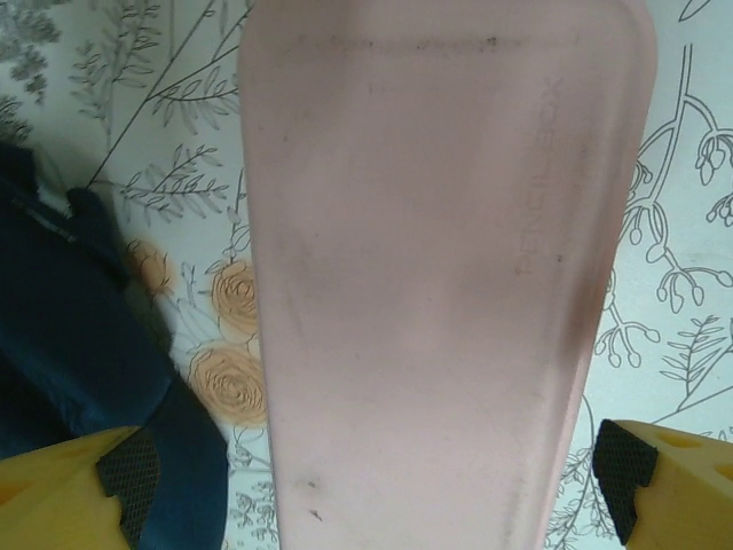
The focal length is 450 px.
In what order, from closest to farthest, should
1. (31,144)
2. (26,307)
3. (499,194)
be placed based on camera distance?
(499,194)
(26,307)
(31,144)

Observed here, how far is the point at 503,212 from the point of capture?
0.10 meters

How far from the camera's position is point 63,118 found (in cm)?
14.9

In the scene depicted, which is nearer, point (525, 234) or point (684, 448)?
point (684, 448)

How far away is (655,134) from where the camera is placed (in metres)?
0.11

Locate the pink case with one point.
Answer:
(447,287)

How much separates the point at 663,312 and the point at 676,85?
6.1cm

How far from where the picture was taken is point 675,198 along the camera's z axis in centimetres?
11.6

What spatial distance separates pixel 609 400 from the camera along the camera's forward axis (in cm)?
14.1

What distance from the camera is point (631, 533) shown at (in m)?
0.08

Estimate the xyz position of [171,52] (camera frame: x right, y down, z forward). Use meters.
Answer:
(-0.059, -0.066, 0.132)

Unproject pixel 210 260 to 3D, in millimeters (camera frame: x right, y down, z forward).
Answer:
(-56, -5, 157)

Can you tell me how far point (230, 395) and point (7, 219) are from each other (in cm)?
9.6

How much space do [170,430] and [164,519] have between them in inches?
1.22

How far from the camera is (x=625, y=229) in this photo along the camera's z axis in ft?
0.40

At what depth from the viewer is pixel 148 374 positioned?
15.4 cm

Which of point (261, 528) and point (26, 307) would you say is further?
point (261, 528)

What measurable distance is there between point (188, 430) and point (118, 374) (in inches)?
1.68
